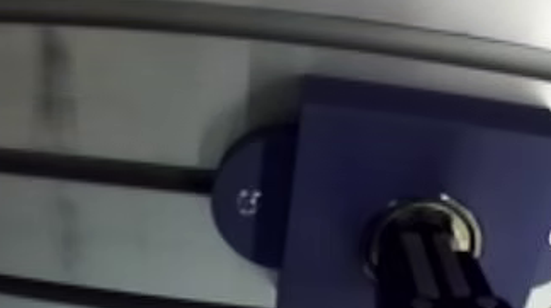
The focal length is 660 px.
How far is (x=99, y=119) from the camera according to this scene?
190 millimetres

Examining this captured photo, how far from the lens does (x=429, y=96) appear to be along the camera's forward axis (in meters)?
0.177

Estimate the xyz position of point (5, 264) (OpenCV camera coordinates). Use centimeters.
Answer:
(-9.5, 3.8, 21.4)

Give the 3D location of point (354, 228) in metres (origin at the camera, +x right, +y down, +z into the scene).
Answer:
(0.021, 0.020, 0.175)

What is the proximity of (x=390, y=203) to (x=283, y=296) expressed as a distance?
42 mm

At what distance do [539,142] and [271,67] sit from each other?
0.076 m

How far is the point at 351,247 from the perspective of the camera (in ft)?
0.581

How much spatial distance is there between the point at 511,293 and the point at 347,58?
0.275ft

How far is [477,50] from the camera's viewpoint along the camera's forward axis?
0.594 feet

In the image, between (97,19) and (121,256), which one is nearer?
(97,19)

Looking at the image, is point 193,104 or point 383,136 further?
point 193,104

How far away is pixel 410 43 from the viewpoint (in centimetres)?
18.1

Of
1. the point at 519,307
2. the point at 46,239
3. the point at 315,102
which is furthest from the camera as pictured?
the point at 46,239

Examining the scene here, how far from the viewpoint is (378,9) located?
0.567 feet

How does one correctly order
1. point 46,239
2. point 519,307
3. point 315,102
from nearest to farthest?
point 315,102 < point 519,307 < point 46,239

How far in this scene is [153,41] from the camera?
18.0cm

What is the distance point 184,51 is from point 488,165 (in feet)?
0.291

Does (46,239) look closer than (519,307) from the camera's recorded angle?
No

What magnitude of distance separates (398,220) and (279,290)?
0.130 ft

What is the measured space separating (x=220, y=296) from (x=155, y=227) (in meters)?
0.033

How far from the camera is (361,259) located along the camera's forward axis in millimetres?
179

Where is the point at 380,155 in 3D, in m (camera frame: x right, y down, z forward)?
(0.027, 0.000, 0.166)

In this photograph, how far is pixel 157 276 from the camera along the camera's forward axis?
21.3 cm
